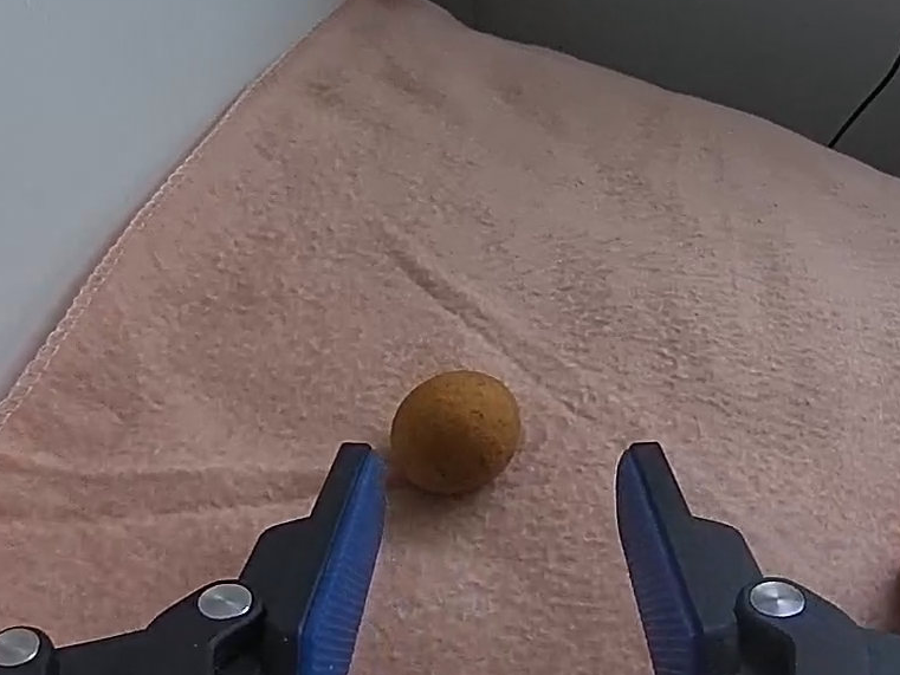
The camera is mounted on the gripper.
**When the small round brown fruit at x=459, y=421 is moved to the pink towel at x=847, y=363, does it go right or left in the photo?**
right

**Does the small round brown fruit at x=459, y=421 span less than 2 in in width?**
yes

